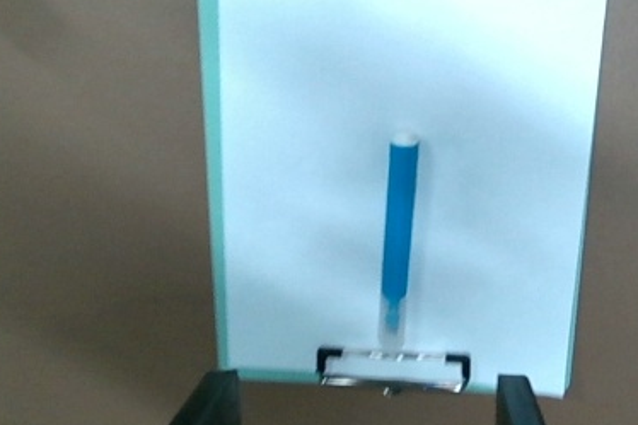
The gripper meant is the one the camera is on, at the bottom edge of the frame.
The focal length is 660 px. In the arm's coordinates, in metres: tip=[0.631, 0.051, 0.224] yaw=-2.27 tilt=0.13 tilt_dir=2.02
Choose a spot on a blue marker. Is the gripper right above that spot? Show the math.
Blue marker: at (405, 145)
Going straight down, the gripper lands at: (412, 183)
Offset right in the image: about -0.003 m
Offset up in the image: about 0.022 m
Image right, in the arm's axes = (cos(yaw), sin(yaw)) = (cos(-2.27), sin(-2.27)) = (-0.644, -0.765)
Image up, in the arm's axes = (-sin(yaw), cos(yaw)) = (0.765, -0.644)
Move = offset right * image right + offset up * image up = -0.003 * (-0.644, -0.765) + 0.022 * (0.765, -0.644) = (0.019, -0.012) m
Goal = tip + move = (0.631, 0.051) + (0.019, -0.012) = (0.650, 0.039) m
Length of the move = sqrt(0.019^2 + (-0.012)^2) = 0.022 m
Lined up (within 0.02 m)? 0.022 >= 0.02, so no
